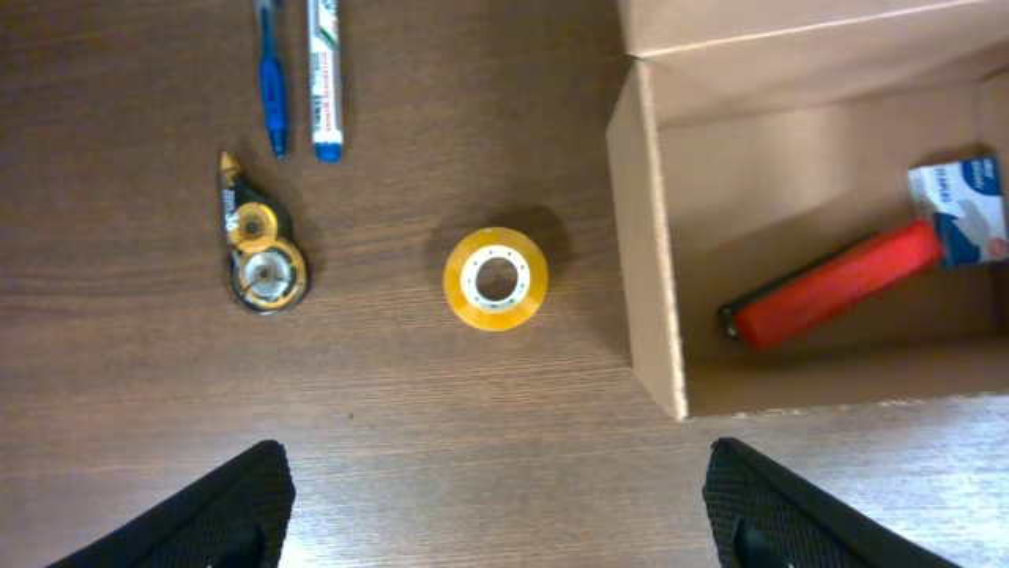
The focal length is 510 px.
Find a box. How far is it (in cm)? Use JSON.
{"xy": [793, 97], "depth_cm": 25.2}
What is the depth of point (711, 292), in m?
0.279
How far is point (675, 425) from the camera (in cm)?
28.3
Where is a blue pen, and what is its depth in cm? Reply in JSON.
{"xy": [271, 71], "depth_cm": 29.1}
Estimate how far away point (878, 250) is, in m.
0.237
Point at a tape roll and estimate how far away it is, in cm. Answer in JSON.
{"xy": [495, 243], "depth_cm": 27.1}
